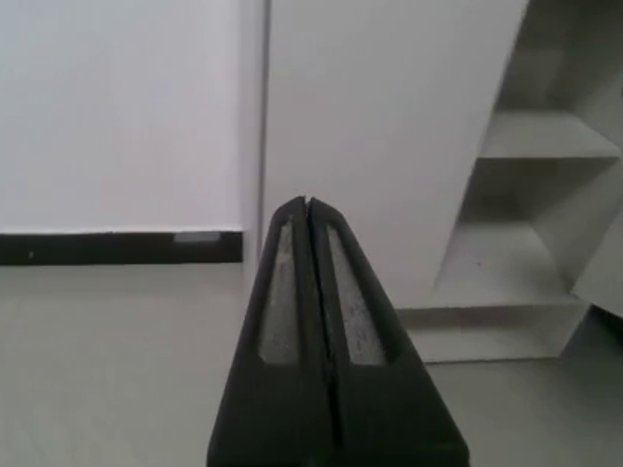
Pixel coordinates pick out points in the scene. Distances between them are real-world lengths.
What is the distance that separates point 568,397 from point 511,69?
0.57 m

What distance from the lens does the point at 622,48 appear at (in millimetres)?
732

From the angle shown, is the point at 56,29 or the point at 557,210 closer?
the point at 56,29

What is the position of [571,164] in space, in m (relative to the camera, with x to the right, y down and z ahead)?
(0.421, -0.113, 0.837)

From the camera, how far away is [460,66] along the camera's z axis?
21.95 inches

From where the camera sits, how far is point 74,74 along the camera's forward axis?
747 mm

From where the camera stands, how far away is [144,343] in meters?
0.83

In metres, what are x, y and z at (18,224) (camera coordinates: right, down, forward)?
(-0.553, -0.017, 0.868)

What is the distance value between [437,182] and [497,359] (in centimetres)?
44.0

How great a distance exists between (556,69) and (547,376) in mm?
536

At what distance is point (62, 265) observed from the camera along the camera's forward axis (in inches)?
36.08

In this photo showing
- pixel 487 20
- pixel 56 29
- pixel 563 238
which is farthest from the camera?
pixel 563 238

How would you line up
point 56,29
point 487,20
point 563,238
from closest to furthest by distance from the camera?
1. point 487,20
2. point 56,29
3. point 563,238

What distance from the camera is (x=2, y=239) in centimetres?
86.5

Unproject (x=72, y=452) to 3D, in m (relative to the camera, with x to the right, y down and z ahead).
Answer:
(-0.348, 0.319, 0.674)

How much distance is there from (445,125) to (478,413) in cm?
50.3

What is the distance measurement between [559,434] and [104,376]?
75.2 cm

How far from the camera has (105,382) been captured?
30.00 inches

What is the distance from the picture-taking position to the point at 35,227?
87.8 cm

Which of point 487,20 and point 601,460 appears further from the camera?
point 601,460

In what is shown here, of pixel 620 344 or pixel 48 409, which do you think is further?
pixel 620 344

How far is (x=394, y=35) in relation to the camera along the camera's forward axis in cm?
52.3

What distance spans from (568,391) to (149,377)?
72.8 centimetres
